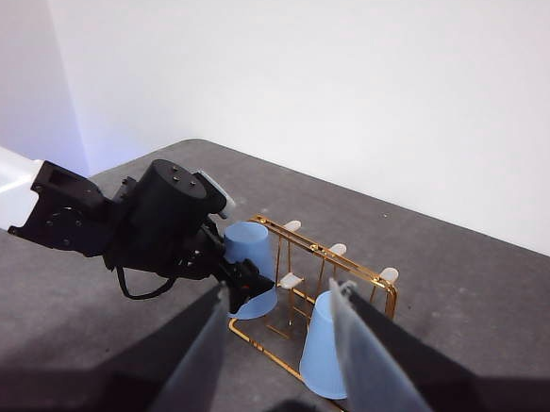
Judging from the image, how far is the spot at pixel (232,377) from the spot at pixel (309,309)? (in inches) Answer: 6.5 inches
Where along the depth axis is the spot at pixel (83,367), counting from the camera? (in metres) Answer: 0.576 metres
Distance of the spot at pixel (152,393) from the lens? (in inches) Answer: 2.7 inches
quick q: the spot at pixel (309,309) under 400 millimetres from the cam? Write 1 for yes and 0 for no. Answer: 0
